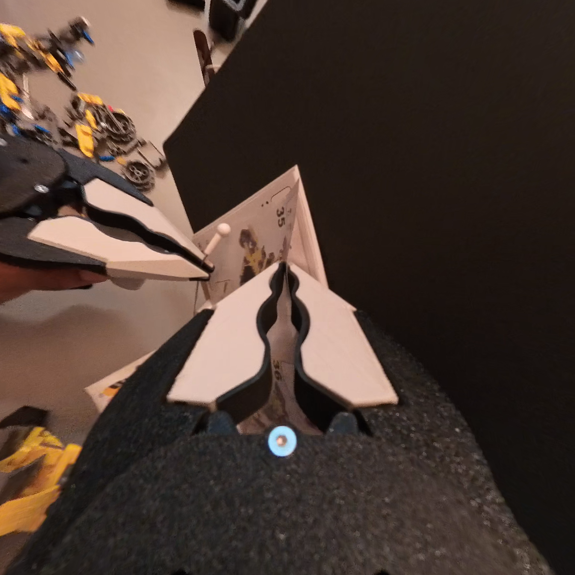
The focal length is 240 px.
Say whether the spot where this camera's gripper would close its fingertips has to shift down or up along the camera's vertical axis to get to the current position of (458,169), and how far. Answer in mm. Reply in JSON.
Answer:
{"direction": "up", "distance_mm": 35}

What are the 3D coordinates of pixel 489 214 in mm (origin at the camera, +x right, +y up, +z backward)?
(81, 29, -96)

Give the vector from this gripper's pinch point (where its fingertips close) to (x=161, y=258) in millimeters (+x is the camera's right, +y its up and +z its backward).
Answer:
(-88, 6, -15)

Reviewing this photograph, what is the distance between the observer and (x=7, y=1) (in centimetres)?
29.6

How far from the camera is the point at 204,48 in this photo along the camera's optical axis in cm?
39.7

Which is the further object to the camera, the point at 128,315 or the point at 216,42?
the point at 216,42

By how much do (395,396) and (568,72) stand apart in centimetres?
11.7

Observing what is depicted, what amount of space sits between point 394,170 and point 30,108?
1.425 feet

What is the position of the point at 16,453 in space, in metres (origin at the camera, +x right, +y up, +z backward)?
(-0.232, -0.142, -0.206)

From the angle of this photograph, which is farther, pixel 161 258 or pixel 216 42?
pixel 216 42

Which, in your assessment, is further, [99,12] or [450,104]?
[99,12]

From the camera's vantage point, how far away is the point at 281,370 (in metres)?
0.17

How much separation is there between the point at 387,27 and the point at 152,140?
355mm

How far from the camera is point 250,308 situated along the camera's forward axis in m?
0.10

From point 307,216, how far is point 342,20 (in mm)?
95

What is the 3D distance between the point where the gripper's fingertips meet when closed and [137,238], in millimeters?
121

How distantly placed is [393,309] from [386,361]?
5.6 cm

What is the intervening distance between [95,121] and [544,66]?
0.44 m

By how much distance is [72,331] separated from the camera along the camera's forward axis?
29.2 cm

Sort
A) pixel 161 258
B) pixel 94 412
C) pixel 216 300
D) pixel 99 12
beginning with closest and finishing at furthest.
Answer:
pixel 161 258
pixel 216 300
pixel 94 412
pixel 99 12

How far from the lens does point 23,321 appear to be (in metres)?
0.27

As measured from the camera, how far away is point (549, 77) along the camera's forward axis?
0.265 ft

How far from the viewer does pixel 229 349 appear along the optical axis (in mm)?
79

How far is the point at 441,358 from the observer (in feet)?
0.37

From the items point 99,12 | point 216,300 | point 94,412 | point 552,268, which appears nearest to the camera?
point 552,268

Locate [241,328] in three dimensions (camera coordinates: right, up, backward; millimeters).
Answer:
(-16, -15, -87)

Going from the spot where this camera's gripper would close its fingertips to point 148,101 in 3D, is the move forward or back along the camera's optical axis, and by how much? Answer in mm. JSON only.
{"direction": "forward", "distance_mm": 201}
